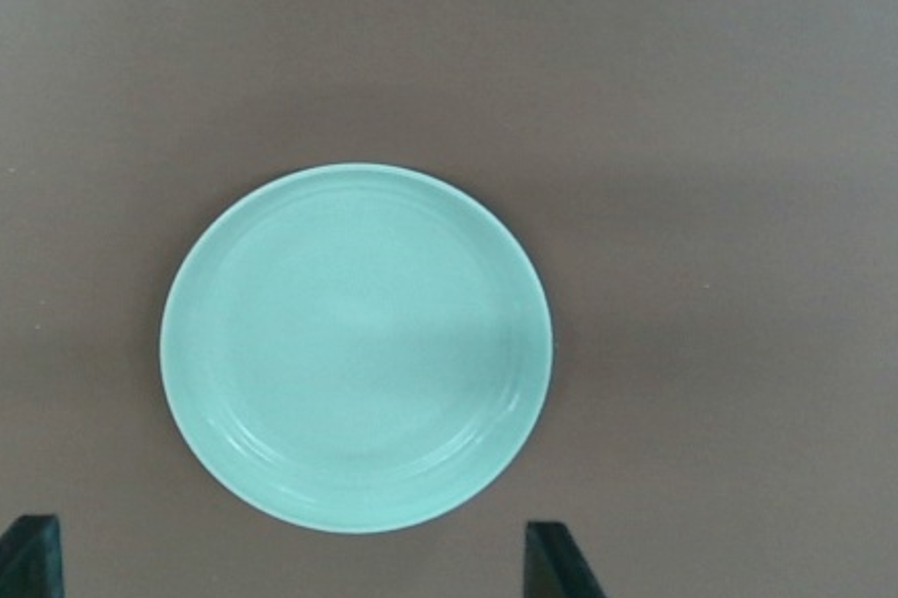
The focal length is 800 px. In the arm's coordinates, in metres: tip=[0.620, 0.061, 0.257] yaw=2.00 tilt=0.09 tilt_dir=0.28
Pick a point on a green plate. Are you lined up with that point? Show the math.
Green plate: pixel (358, 333)
Where the gripper would land: (332, 265)
Error right in the image: about 0.012 m
Error up in the image: about -0.038 m
Image right, in the arm's axes = (cos(yaw), sin(yaw)) = (cos(2.00), sin(2.00)) = (-0.416, 0.909)
Image up, in the arm's axes = (-sin(yaw), cos(yaw)) = (-0.909, -0.416)
Move = error right * image right + error up * image up = 0.012 * (-0.416, 0.909) + (-0.038) * (-0.909, -0.416) = (0.030, 0.027) m
New position = tip + move = (0.620, 0.061) + (0.030, 0.027) = (0.650, 0.088) m
Length of the move = sqrt(0.030^2 + 0.027^2) = 0.040 m
Lined up (within 0.02 m)? 0.040 >= 0.02, so no
